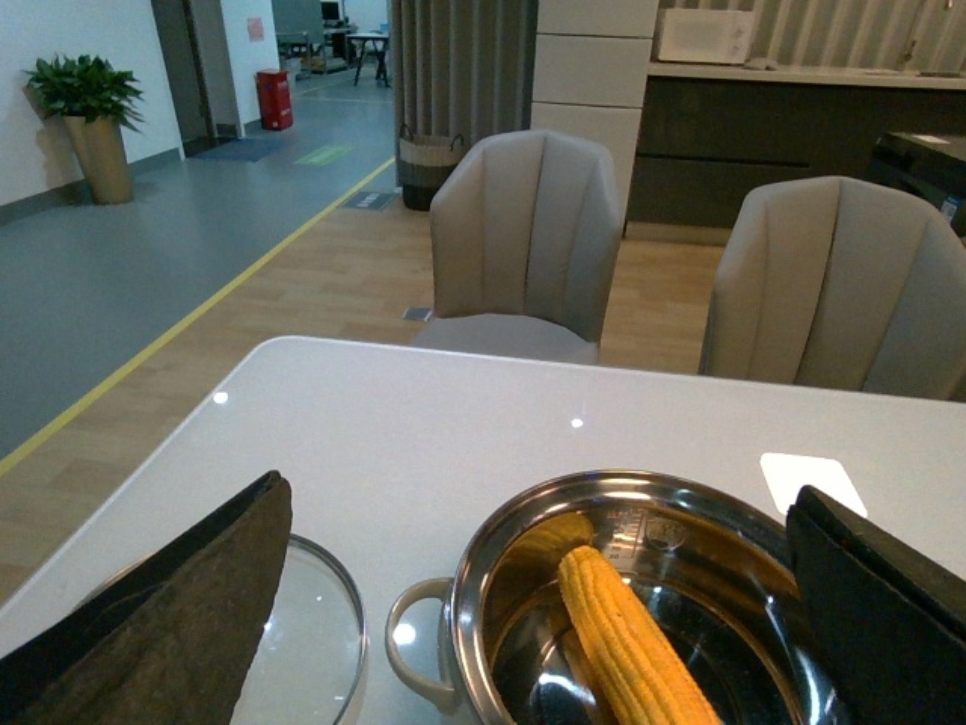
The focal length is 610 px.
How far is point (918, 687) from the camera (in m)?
0.074
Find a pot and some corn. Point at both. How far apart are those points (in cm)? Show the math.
Pot: at (702, 558), depth ≈ 41.1 cm
Corn: at (649, 687), depth ≈ 33.1 cm
Offset across the image ≈ 7.5 cm
Depth offset = 41.1 - 33.1 = 8.0 cm
Straight-line distance = √(offset across the image² + depth offset²) = √(7.5² + 8.0²) = 11.0 cm
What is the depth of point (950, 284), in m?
1.073
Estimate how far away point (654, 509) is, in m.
0.413
